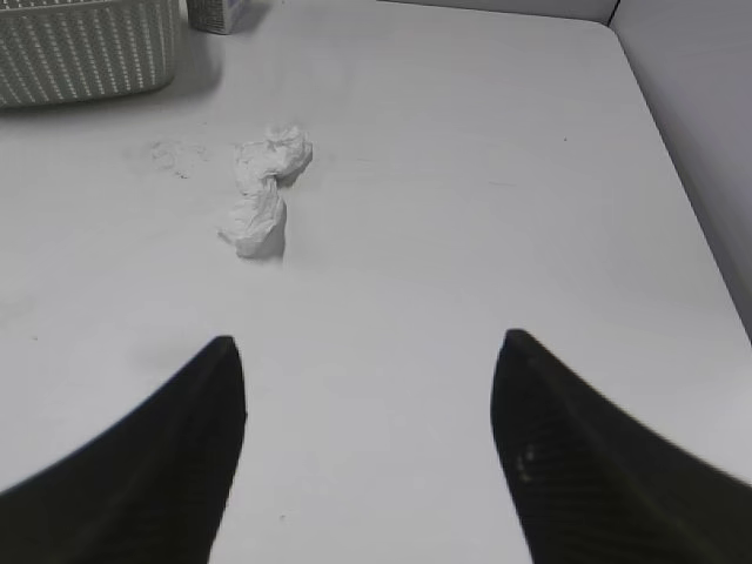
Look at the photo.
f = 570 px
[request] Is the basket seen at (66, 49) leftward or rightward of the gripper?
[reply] It's left for the basket seen at (66, 49).
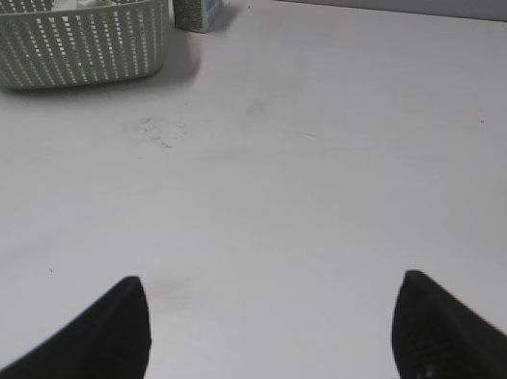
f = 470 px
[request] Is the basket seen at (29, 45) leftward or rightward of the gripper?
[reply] It's left for the basket seen at (29, 45).
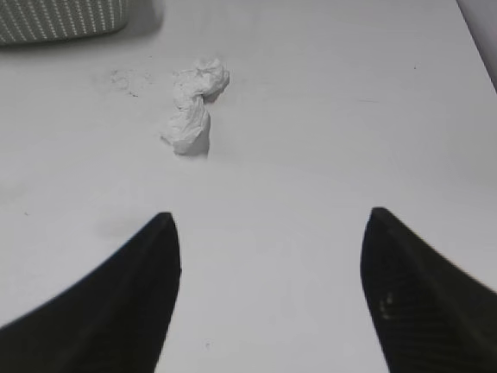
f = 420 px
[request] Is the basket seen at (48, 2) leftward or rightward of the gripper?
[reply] It's left for the basket seen at (48, 2).
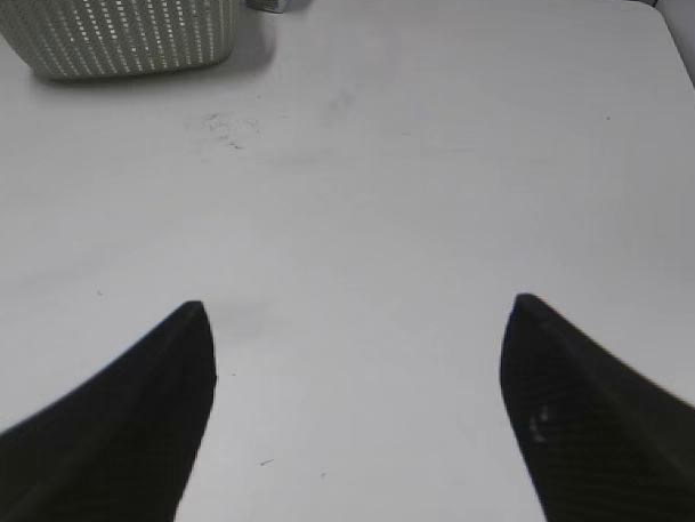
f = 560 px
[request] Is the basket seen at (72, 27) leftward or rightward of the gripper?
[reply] It's left for the basket seen at (72, 27).
